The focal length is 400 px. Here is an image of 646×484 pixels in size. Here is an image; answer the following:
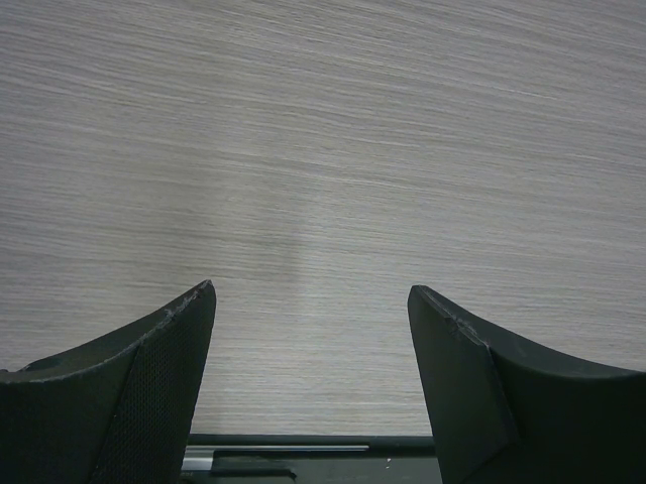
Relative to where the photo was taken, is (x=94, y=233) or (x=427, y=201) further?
(x=427, y=201)

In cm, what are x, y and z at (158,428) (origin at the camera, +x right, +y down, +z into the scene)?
(-4.0, 4.4, 9.5)

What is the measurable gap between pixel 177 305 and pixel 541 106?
39.5 centimetres

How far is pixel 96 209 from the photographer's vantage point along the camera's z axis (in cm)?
30.1

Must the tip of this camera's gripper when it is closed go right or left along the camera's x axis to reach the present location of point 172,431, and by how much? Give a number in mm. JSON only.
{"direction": "left", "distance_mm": 37}

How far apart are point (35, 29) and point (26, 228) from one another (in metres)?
0.147

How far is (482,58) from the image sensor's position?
1.202ft

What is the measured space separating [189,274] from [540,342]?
1.097ft

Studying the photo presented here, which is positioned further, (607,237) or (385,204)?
(607,237)

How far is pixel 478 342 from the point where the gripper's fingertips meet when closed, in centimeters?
7.2

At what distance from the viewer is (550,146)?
383 mm

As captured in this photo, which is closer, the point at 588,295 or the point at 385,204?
the point at 385,204

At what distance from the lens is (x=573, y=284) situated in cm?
39.1

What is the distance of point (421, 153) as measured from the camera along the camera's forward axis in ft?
1.165

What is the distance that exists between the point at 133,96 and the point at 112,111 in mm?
20

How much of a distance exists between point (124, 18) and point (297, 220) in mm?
205

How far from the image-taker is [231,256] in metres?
0.323

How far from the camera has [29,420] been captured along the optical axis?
0.174 ft

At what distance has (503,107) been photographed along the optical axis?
1.218 ft

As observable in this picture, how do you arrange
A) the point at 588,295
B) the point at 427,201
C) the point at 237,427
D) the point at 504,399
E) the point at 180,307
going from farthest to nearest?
the point at 588,295
the point at 427,201
the point at 237,427
the point at 180,307
the point at 504,399

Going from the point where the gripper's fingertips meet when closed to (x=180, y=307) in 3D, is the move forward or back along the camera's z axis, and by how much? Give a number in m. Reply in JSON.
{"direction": "back", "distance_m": 0.033}

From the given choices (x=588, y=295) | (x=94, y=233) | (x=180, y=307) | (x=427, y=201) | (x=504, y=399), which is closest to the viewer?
(x=504, y=399)

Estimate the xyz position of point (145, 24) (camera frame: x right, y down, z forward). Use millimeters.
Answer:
(-139, -172, 306)

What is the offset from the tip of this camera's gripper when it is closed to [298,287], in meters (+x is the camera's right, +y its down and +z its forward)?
(-0.018, 0.019, 0.185)

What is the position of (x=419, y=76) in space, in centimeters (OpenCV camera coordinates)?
(8.6, -15.1, 35.4)

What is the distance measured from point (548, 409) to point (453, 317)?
47 millimetres

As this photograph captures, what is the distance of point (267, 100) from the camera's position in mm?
326
